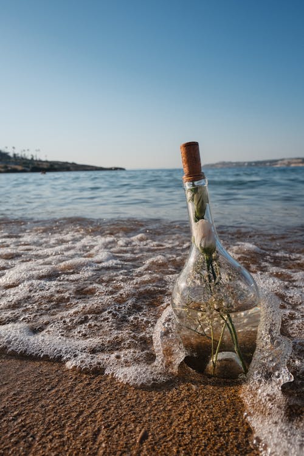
What size is the cork stopper along its longest edge (centimetres)? No need to be exact. Format: JSON
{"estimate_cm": 4}
Does the glass bottle measure less than 20 cm from side to side? Format: JSON
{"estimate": true}
Edge to edge, how wide is the white flower bud at [204, 236] (centimetres)? No need to be exact. Format: JSON
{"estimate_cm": 2}
In three-dimensional space, how far apart are the glass bottle at [213, 288] and the green stem at [235, 340] (centimetres)? No need to be exact. Format: JSON
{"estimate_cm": 6}
